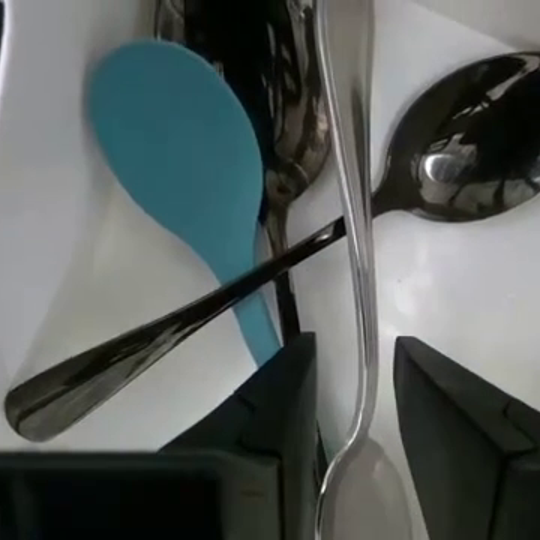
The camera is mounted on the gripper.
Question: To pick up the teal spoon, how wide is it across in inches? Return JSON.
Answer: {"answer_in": 1.4}

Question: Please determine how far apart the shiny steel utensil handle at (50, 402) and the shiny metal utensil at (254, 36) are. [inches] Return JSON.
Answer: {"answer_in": 4.2}

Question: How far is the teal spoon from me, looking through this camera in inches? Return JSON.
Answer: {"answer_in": 4.4}

